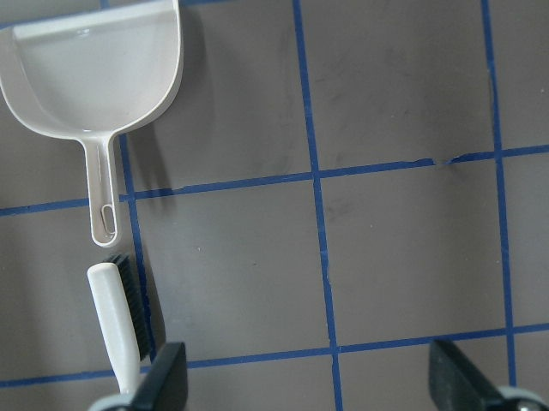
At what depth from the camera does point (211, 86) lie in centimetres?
50.6

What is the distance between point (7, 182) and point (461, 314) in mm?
625

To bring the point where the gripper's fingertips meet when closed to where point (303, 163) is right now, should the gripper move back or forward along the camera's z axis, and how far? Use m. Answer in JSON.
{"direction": "forward", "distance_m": 0.354}

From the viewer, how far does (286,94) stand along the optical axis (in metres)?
0.506

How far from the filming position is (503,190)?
0.514 m

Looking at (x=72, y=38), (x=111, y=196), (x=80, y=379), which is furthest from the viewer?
(x=80, y=379)

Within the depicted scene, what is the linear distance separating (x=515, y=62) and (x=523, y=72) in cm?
1.7

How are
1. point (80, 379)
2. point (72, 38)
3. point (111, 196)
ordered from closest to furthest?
point (111, 196) → point (72, 38) → point (80, 379)

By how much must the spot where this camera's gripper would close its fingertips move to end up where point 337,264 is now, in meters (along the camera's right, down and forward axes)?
(0.066, 0.021, 0.364)

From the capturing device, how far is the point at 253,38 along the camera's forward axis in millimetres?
501

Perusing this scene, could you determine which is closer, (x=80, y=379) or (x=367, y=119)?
(x=367, y=119)

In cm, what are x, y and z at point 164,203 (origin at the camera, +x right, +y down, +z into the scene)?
(-15.1, 0.1, 51.9)

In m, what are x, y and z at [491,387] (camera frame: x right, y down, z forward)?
(0.060, 0.052, 0.112)

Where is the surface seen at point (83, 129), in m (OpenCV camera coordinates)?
(-0.253, -0.095, 0.512)

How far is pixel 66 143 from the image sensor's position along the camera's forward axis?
0.514 metres

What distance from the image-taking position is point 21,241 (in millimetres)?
526

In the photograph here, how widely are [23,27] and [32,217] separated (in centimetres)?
24.4

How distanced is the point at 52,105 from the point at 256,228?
0.306m

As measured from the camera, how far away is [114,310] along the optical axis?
0.477 m

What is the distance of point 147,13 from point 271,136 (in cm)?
21.9

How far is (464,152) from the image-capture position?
20.07 inches

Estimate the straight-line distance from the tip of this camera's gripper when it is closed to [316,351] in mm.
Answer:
402

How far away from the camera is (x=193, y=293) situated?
529mm

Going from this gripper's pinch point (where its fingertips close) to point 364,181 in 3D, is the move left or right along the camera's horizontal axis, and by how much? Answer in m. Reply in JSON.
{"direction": "right", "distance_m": 0.100}

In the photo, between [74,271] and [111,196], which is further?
[74,271]

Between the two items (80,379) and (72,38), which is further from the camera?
(80,379)

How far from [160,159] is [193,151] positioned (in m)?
0.044
